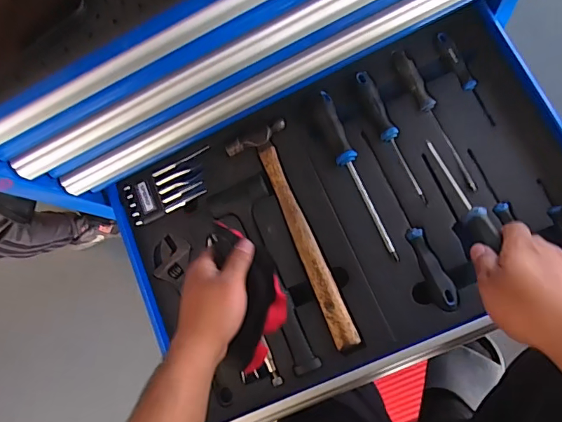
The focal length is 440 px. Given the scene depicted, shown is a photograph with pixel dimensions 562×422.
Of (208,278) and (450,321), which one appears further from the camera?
(450,321)

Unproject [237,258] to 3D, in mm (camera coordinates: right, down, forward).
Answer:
(-44, 49, 455)

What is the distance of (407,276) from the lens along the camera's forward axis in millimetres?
570

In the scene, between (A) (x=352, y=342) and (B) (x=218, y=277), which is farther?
(A) (x=352, y=342)

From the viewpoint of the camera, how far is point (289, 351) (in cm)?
58.8

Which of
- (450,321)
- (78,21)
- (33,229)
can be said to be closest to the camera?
(78,21)

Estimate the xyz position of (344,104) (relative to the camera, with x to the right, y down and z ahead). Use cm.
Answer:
(9.1, -15.3, 63.1)

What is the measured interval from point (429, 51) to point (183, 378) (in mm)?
529

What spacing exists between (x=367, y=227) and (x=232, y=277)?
23.0 centimetres

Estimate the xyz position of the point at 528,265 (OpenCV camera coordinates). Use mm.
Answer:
(197, 43, 352)

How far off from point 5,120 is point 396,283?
476 mm

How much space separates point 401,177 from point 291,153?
6.26 inches

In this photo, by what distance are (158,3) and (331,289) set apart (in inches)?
15.38

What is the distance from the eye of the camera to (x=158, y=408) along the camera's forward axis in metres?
0.368

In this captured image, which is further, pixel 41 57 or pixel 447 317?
pixel 447 317

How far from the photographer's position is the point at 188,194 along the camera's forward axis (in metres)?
0.666

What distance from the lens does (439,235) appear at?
570mm

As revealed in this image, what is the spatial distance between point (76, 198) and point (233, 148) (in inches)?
9.06

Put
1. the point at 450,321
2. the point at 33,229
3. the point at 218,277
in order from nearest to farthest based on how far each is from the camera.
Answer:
1. the point at 218,277
2. the point at 450,321
3. the point at 33,229

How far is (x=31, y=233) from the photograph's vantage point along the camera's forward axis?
42.92 inches

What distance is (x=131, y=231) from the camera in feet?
2.185

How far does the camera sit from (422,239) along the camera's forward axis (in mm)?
573

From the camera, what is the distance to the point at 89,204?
63.1 centimetres
